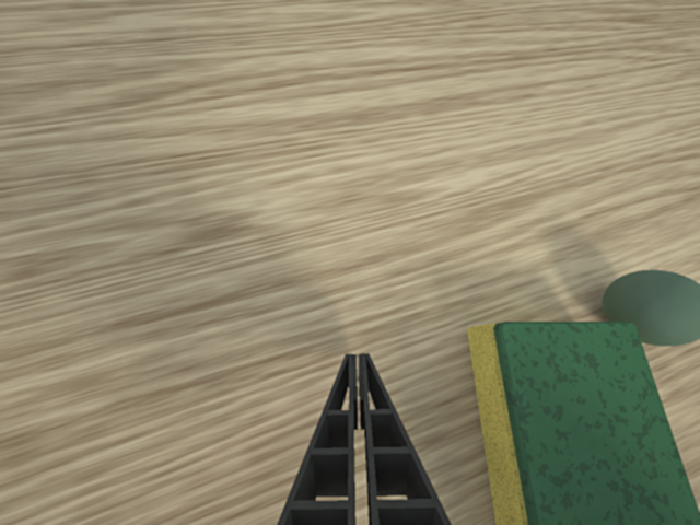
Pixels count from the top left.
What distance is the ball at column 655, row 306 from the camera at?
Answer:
Around 12.8 cm.
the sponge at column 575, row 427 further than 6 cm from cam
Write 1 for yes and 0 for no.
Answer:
1
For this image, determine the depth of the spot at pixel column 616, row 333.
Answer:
Around 12.4 cm.
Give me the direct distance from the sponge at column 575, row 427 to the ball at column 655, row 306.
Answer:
Around 7.4 cm.
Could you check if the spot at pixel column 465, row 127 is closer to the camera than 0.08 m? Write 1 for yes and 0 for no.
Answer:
0
